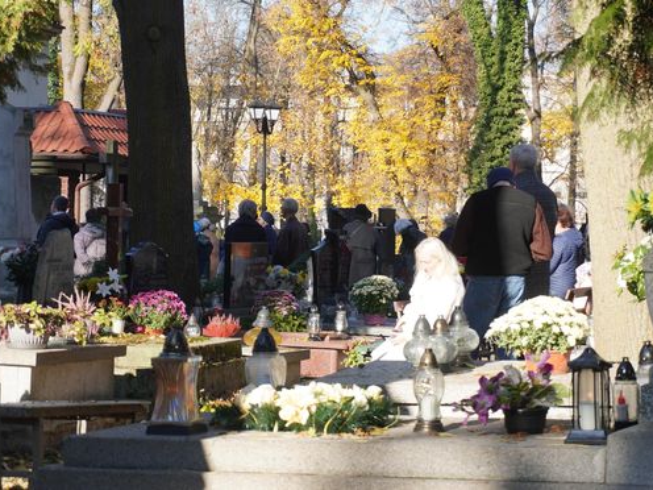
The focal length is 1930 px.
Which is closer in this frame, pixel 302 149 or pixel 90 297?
pixel 90 297

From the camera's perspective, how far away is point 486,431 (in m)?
9.87

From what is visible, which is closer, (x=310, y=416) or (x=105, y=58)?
(x=310, y=416)

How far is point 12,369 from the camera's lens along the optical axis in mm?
13458

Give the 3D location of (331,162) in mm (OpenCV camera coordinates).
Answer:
(130, -2323, 54411)

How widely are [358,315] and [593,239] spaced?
26.4ft

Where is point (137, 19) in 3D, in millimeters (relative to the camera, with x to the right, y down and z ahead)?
(-1925, -2302, 19673)

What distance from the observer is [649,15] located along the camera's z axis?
932 centimetres

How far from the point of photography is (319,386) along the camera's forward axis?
10.0 metres

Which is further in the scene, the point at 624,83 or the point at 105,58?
the point at 105,58

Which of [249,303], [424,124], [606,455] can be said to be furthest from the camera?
[424,124]

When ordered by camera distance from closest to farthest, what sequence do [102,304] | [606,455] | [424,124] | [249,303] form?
[606,455], [102,304], [249,303], [424,124]

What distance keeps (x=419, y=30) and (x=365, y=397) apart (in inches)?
1658

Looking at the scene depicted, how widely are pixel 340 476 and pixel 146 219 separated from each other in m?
10.5

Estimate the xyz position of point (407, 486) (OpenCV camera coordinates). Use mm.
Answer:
(384, 1147, 9144)

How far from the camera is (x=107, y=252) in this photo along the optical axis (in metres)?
19.6

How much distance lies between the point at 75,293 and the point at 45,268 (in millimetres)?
334

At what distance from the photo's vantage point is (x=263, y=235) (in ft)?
74.1

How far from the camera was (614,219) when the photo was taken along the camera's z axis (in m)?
13.9

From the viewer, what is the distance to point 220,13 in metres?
62.9

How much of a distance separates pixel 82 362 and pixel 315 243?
26.0m

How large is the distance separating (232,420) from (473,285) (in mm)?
5075

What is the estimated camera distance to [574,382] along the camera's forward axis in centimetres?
943
